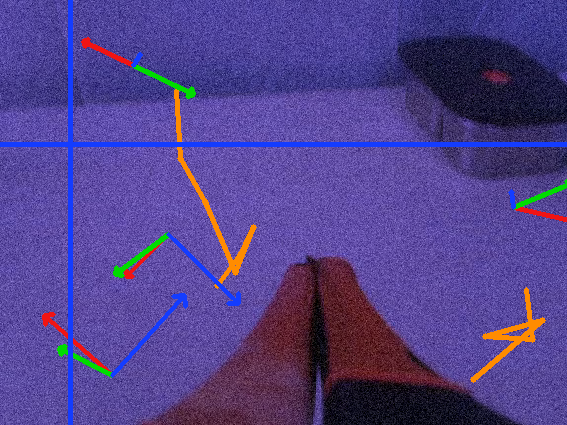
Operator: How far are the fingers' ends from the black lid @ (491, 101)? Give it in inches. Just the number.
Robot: 16.9
